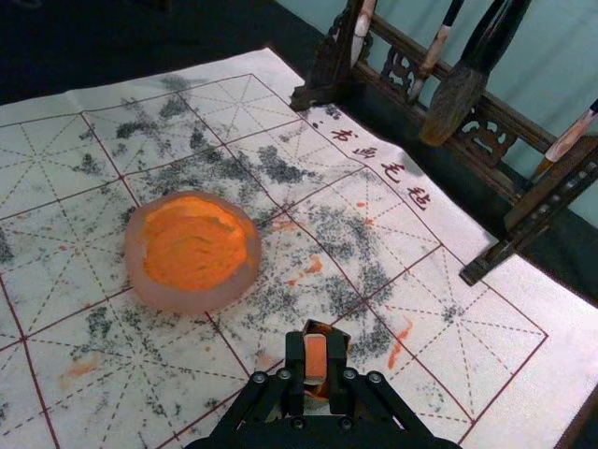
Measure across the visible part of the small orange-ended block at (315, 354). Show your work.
Real size ≈ 2.0 cm
Endpoints: (315, 334), (316, 383)
Size in pixels = sqrt((316 - 315)^2 + (383 - 334)^2) = 49 px
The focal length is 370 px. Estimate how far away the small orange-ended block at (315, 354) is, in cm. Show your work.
Distance from the camera = focal length * real size / size in pixels = 370 * 2.0 / 49 = 15.1 cm
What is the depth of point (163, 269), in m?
0.24
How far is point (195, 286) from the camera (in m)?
0.24
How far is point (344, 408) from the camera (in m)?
0.14
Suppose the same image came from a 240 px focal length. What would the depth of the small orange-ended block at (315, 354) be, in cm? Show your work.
Distance from the camera = focal length * real size / size in pixels = 240 * 2.0 / 49 = 9.8 cm
